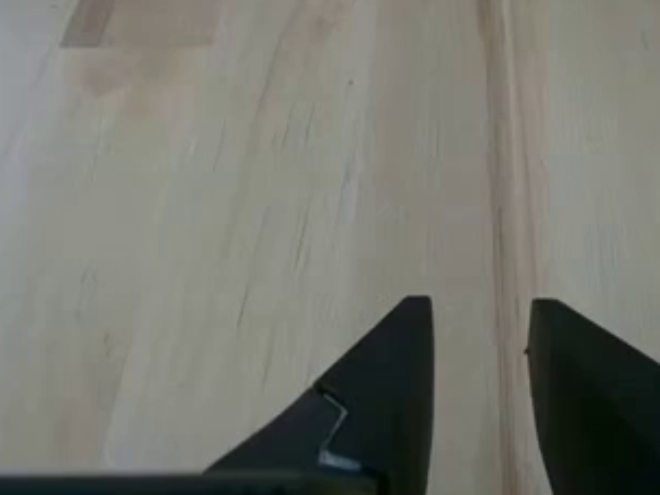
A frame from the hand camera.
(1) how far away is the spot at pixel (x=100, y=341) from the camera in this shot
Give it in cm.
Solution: The spot at pixel (x=100, y=341) sits about 15.8 centimeters away.
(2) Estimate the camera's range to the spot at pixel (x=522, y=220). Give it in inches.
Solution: Estimated at 6.2 inches.
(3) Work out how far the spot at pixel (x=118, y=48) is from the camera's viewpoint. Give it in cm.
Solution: Around 20.2 centimeters.
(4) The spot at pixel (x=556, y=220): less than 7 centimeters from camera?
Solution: No.
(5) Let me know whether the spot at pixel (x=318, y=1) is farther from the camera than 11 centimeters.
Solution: Yes.
